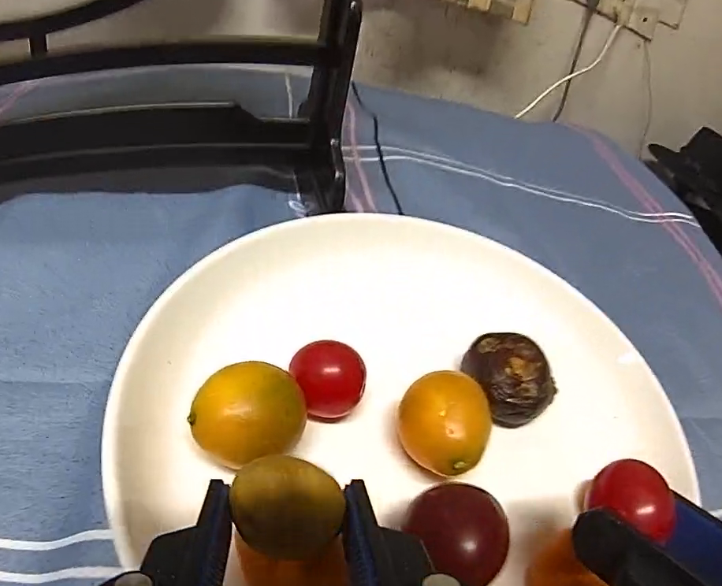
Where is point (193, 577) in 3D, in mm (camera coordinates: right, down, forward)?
(-29, 51, 72)

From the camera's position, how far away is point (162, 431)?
0.506ft

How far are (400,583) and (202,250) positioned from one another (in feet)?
0.735

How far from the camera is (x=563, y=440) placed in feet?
0.694

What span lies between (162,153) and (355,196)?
0.134 m

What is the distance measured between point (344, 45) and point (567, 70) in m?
0.946

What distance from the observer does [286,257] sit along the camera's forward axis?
0.750 ft

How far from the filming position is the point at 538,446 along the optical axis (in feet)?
0.676

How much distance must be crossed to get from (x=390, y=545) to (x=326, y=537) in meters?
0.027

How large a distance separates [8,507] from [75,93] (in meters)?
0.401

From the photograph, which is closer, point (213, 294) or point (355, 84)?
point (213, 294)

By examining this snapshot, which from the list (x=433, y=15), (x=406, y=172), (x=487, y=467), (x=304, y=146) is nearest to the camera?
(x=487, y=467)

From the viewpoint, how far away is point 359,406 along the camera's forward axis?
0.199 metres

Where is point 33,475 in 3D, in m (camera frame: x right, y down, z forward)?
(-0.126, 0.067, 0.146)

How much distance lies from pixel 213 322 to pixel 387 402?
0.267 ft

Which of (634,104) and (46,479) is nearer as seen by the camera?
(46,479)

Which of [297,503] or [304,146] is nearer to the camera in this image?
[297,503]

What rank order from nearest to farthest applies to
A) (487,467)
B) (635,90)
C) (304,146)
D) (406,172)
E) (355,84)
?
(487,467) < (304,146) < (406,172) < (355,84) < (635,90)

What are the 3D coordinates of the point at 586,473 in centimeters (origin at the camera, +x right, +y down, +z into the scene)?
(11.0, 7.9, 20.1)

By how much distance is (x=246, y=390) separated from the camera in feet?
0.492

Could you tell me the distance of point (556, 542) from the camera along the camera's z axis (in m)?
0.147

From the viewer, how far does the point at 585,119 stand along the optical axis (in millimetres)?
1034

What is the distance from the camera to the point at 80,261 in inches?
9.22
